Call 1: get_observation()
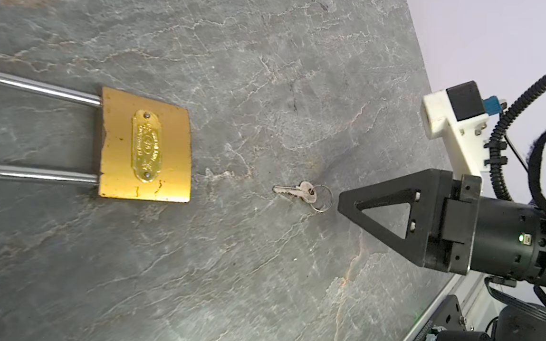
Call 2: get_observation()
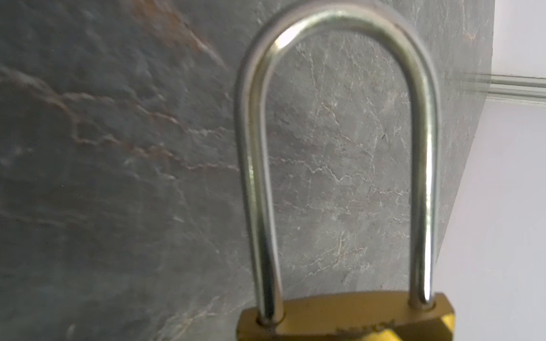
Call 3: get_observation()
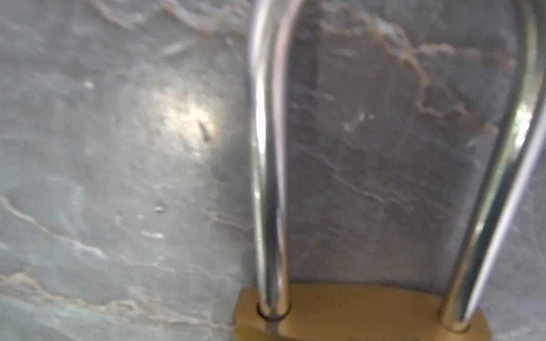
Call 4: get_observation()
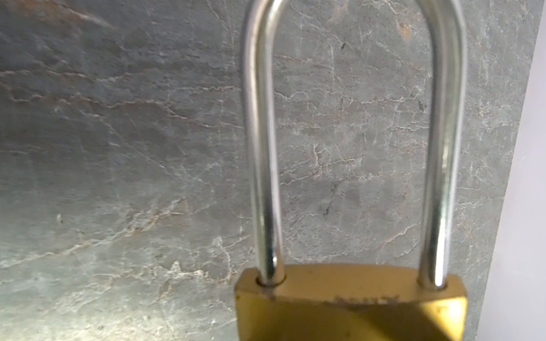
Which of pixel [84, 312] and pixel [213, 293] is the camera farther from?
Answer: Pixel [213, 293], it's more distant.
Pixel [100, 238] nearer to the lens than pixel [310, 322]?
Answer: Nope
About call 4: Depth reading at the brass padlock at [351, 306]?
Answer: It's roughly 70 millimeters from the lens.
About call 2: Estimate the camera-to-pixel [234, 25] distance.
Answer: 113 millimeters or so.
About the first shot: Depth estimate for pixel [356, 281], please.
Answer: 293 millimeters, roughly.
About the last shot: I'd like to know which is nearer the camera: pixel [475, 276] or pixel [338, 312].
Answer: pixel [338, 312]
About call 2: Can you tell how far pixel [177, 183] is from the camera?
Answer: Pixel [177, 183] sits about 108 millimeters away.
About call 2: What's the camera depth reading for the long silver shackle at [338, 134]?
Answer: About 175 millimeters.
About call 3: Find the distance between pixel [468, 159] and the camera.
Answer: It's 56 millimeters away.
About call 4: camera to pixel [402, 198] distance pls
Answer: Estimated at 288 millimeters.
